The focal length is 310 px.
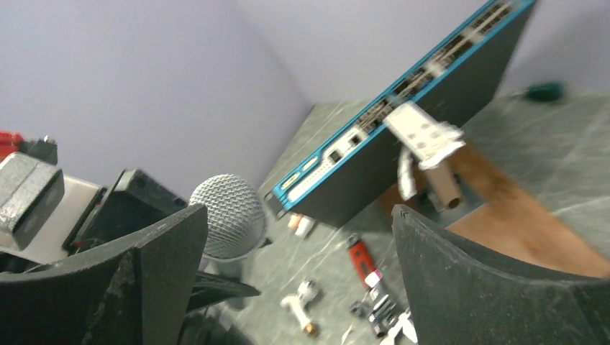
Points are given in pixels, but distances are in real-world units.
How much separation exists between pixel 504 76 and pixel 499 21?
202mm

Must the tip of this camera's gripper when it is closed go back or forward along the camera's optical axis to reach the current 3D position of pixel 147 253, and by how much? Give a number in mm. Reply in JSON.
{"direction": "back", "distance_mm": 55}

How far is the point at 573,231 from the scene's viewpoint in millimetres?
453

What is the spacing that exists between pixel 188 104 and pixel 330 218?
536mm

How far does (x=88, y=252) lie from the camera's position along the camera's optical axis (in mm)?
90

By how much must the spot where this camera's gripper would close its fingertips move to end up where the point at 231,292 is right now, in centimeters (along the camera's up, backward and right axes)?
(-7.5, -9.1, -5.6)

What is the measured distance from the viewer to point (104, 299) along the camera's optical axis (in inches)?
2.98

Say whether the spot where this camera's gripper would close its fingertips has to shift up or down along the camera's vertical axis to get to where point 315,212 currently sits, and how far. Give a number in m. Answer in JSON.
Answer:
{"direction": "down", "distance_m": 0.048}

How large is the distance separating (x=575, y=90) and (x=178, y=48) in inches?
35.44

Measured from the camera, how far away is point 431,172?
17.58 inches

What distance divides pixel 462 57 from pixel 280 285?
0.57m

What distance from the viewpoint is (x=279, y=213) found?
0.45 meters

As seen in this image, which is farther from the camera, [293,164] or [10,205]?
[293,164]

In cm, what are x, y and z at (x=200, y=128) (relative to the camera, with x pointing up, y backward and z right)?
(12.2, -88.9, -31.5)

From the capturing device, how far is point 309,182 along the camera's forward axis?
17.12 inches

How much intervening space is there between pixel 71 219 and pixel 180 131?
67.9 cm

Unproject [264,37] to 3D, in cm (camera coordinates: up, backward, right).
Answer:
(42.0, -97.9, -14.6)

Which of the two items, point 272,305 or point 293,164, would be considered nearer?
point 272,305

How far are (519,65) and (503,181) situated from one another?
23.9 centimetres

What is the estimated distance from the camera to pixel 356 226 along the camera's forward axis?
26.97 inches

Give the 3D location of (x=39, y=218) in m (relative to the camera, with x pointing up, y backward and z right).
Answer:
(-0.027, -0.180, -0.158)

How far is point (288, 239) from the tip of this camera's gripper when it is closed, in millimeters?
653

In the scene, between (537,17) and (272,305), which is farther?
(272,305)

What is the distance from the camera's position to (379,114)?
1.395 ft

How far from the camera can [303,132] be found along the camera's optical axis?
1.05 metres

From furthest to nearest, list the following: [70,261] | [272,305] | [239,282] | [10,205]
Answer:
1. [272,305]
2. [239,282]
3. [10,205]
4. [70,261]

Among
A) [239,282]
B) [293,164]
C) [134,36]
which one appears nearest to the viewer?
[239,282]
